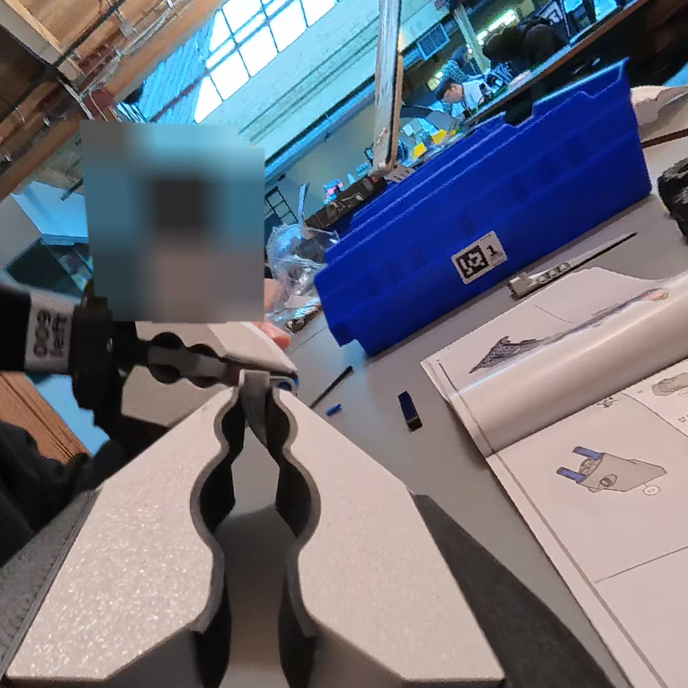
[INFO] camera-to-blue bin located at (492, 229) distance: 502 mm
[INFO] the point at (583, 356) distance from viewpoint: 259 mm
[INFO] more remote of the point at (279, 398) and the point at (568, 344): The point at (568, 344)
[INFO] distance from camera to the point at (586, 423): 243 mm
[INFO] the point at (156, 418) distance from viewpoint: 210 mm
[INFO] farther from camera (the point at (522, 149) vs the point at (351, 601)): The point at (522, 149)
